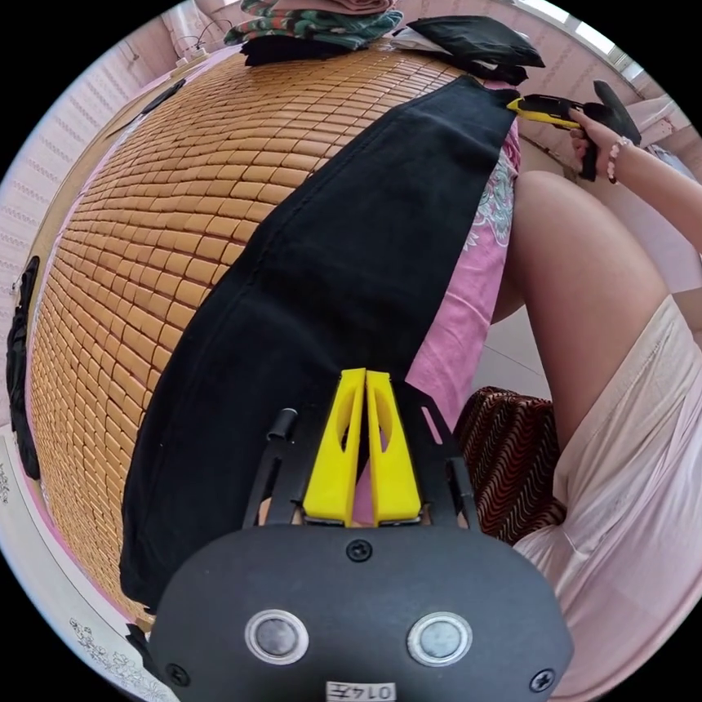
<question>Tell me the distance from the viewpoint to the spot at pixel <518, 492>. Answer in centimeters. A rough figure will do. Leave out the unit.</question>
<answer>27</answer>
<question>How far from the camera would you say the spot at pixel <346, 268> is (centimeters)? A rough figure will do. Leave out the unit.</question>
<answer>17</answer>
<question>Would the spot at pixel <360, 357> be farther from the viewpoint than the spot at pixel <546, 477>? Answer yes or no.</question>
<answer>No</answer>
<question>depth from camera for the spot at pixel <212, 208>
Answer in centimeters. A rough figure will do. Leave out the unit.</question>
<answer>20</answer>
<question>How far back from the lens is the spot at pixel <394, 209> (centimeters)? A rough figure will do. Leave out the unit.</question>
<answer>17</answer>
